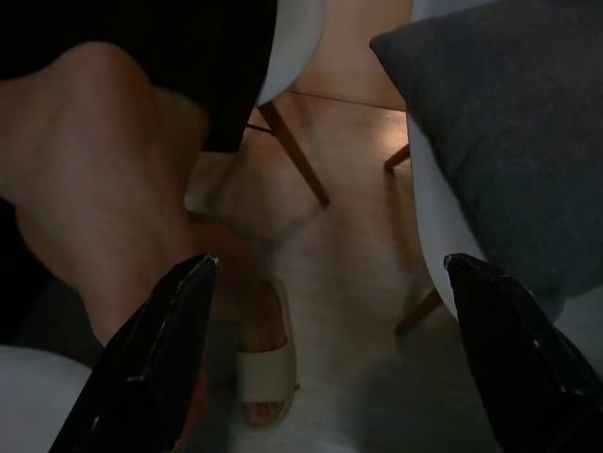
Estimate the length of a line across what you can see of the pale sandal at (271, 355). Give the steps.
Real size ≈ 10.6 cm
Endpoints: (238, 355), (295, 355)
Size in pixels = 295 - 238 = 57 px
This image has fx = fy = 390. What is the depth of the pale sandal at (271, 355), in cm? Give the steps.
Depth = focal length * real size / size in pixels = 390 * 10.6 / 57 = 72.5 cm
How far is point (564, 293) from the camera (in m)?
0.276
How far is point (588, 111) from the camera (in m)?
0.277
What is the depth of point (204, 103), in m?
0.332
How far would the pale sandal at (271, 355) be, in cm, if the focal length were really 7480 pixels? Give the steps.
Depth = focal length * real size / size in pixels = 7480 * 10.6 / 57 = 1391.0 cm
